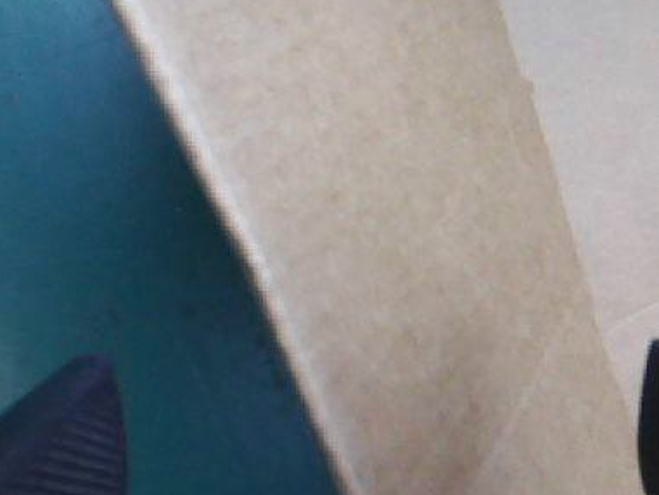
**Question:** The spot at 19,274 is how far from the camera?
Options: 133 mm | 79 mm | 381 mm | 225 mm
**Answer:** 225 mm

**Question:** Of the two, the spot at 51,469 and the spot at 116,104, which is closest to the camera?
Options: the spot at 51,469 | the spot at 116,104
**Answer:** the spot at 51,469

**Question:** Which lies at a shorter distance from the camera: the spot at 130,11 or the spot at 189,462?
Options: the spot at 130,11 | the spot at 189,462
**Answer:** the spot at 130,11

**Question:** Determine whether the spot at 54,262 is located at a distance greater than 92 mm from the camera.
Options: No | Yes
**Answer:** Yes

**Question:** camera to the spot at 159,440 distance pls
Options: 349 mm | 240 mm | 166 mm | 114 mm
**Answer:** 240 mm

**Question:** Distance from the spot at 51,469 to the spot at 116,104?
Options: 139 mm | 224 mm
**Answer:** 139 mm

